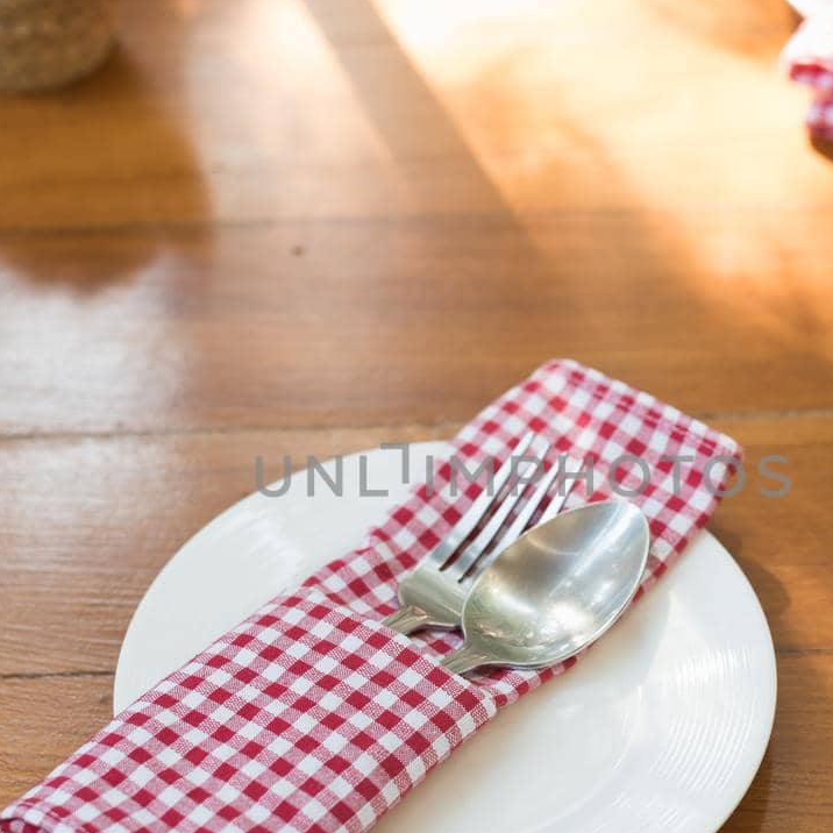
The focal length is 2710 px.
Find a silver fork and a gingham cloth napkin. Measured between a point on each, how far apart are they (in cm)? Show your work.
Silver fork: at (475, 545), depth ≈ 83.6 cm
Gingham cloth napkin: at (320, 702), depth ≈ 77.8 cm
Offset across the image ≈ 6.1 cm
Depth offset = 83.6 − 77.8 = 5.8 cm
Straight-line distance = √(offset across the image² + depth offset²) = √(6.1² + 5.8²) = 8.4 cm
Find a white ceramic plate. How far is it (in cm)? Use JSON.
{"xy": [533, 762], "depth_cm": 78.7}
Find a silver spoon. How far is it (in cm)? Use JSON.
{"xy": [553, 590], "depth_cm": 82.1}
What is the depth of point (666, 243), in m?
0.983
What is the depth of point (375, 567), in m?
0.834
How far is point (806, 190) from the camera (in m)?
1.005
